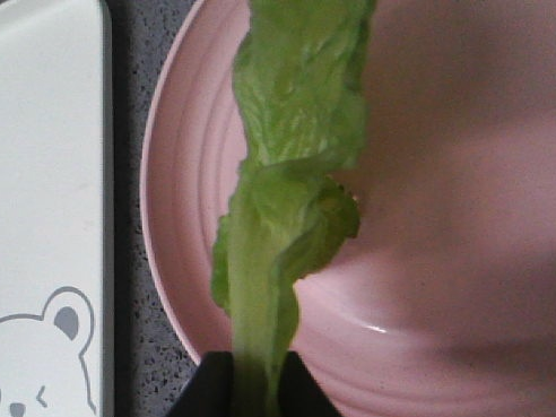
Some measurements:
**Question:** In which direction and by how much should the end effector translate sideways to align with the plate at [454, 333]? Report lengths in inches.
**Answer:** 2.4 inches to the right

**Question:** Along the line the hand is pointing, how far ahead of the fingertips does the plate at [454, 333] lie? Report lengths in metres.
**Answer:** 0.047 metres

